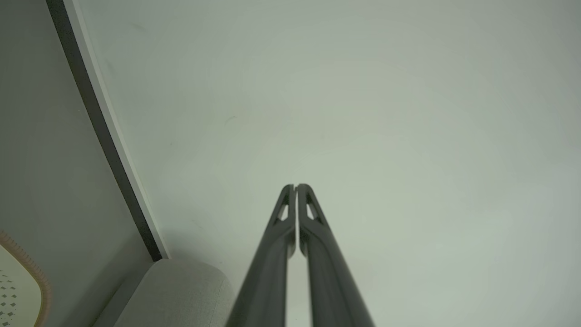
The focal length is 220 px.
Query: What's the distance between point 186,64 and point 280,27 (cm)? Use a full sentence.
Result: As the crow flies, point 186,64 to point 280,27 is 22.9 cm.
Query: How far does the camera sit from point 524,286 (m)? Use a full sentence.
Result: From where the picture was taken, point 524,286 is about 0.882 m away.
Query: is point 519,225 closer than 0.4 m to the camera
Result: no
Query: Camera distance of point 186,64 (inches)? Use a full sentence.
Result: Seen from the camera, point 186,64 lies at a depth of 19.7 in.
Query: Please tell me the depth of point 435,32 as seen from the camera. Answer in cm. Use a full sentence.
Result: From where the picture was taken, point 435,32 is about 46.8 cm away.
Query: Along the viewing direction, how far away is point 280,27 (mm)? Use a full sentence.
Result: Along the camera's viewing axis, point 280,27 is 466 mm out.
